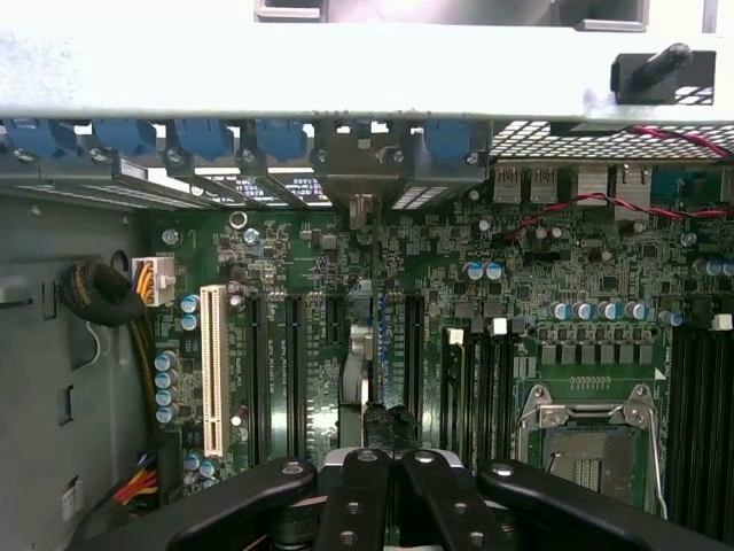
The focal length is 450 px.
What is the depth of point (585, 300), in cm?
23.7
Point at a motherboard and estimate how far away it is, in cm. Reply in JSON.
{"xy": [521, 344], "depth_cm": 23.8}
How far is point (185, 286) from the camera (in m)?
0.233
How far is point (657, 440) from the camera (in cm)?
24.4
